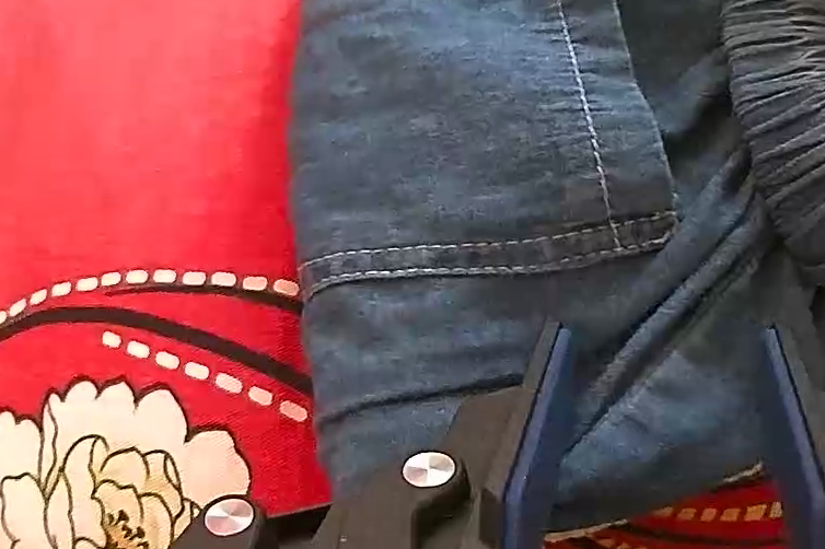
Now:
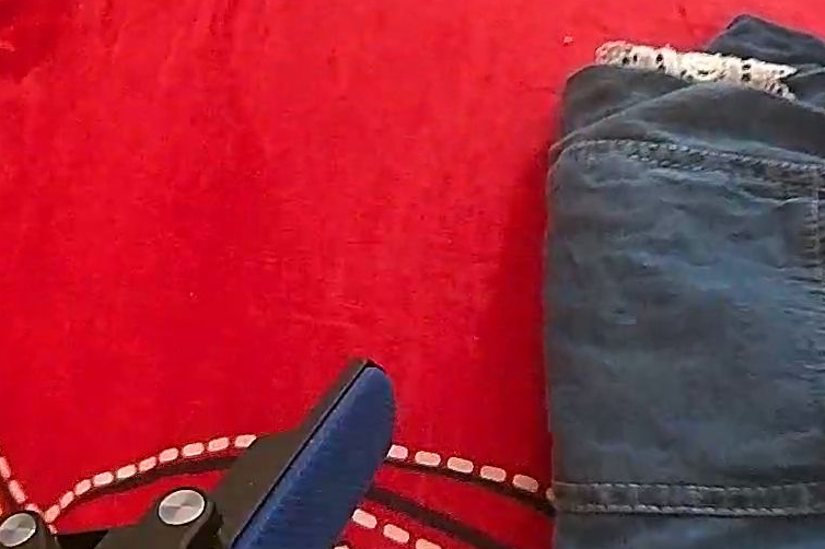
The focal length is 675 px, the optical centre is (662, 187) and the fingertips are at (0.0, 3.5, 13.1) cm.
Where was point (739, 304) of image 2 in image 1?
[471, 57]
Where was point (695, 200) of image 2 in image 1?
out of view
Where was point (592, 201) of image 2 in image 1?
out of view
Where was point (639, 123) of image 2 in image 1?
out of view
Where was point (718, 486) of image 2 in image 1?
[450, 243]
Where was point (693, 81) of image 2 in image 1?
out of view
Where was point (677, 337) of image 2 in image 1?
[407, 98]
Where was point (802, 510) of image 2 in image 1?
[547, 266]
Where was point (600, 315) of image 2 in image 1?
[332, 92]
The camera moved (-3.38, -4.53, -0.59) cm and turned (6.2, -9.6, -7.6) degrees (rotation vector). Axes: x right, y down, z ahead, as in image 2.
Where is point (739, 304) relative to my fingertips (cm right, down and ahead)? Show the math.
Same point in image 1: (471, 57)
Lens distortion: small
Corrected for the turn = (471, 57) rotated by (-6.2, 9.6, 7.6) degrees = (604, 119)
Disparity in y = 119 - 304 = -185 px
Pixels from centre = 119 - 187 = -68 px
Depth = (focal length · move down - pixels from centre · move ahead) / disparity = (675 · (-4.53) - (-68) · (-0.59)) / (-185) = (-3057.75 - 40.12) / (-185) = -3097.87 / (-185) = 16.7 cm
Right of the camera = (x - centre x) · depth / focal length = (739 - 662) · 16.7 / 675 = 1.9 cm
Down from the camera = (y - centre y) · depth / focal length = (304 - 187) · 16.7 / 675 = 2.9 cm
Offset = (right, down, depth) - fingertips = (1.9, 2.9, 16.7) - (0.0, 3.5, 13.1) = (1.9, -0.6, 3.6) cm
Would closing now pinch that exact spot? no
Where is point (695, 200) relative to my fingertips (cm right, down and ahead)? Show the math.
Same point in image 1: out of view, so can't triangulate
Depth ≈ 17.9 cm
Right of the camera = (x - centre x) · depth / focal length = (695 - 662) · 17.9 / 675 = 0.9 cm
Down from the camera = (y - centre y) · depth / focal length = (200 - 187) · 17.9 / 675 = 0.3 cm
Offset = (right, down, depth) - fingertips = (0.9, 0.3, 17.9) - (0.0, 3.5, 13.1) = (0.9, -3.2, 4.8) cm
Would closing now pinch that exact spot? no
